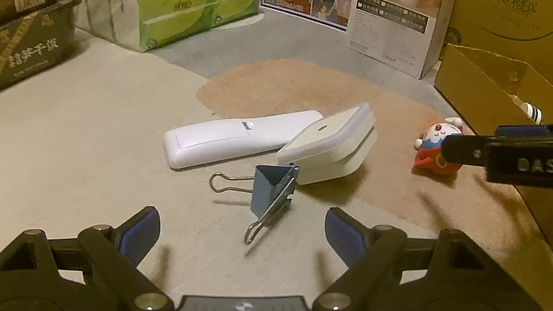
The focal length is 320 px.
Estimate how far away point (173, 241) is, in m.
0.184
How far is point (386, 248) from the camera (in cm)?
8.2
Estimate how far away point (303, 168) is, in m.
0.208
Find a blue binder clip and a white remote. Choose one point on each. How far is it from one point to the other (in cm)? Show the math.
Blue binder clip: at (271, 190), depth ≈ 17.9 cm
White remote: at (222, 139), depth ≈ 23.9 cm
Gap in the image plane ≈ 4.3 cm
Depth gap = 23.9 − 17.9 = 6.0 cm
Distance = √(gap in the image plane² + depth gap²) = √(4.3² + 6.0²) = 7.4 cm
